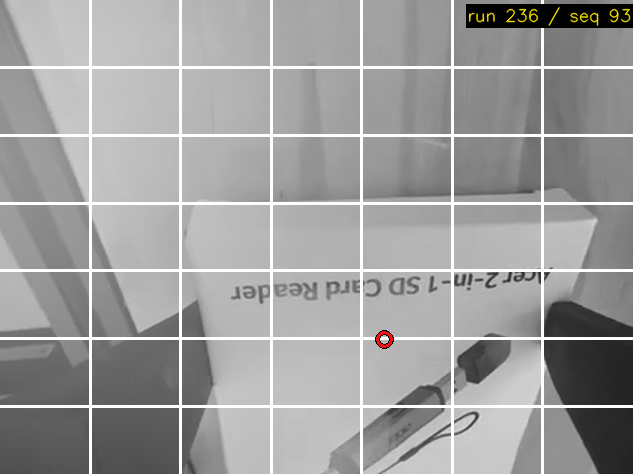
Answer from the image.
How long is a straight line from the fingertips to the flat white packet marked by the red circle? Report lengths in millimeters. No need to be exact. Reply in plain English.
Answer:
From the end effector fingertips to the flat white packet marked by the red circle it is 9 mm.
